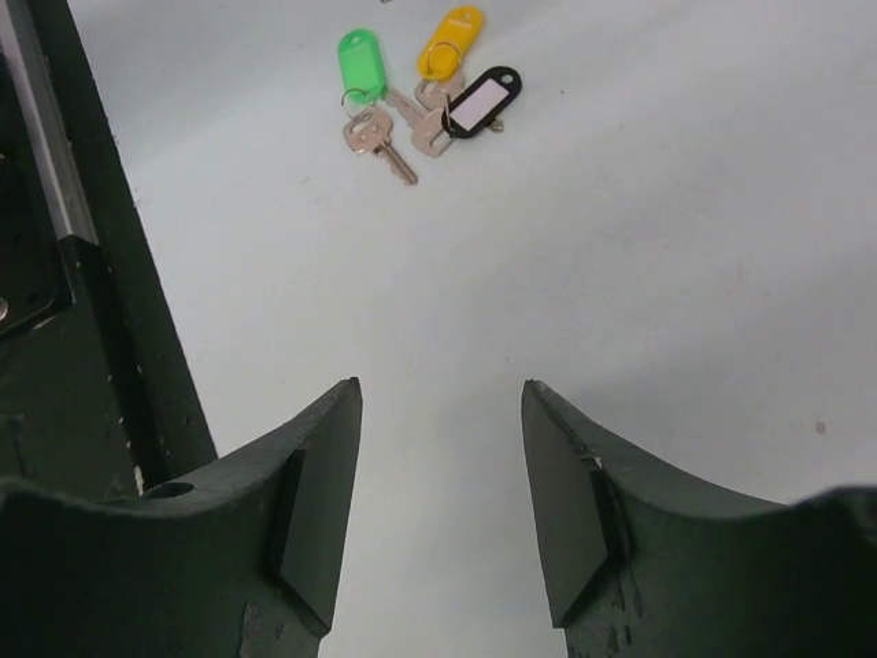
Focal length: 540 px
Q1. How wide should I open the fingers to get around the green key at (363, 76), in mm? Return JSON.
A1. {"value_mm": 22}

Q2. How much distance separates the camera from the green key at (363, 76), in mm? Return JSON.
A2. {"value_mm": 285}

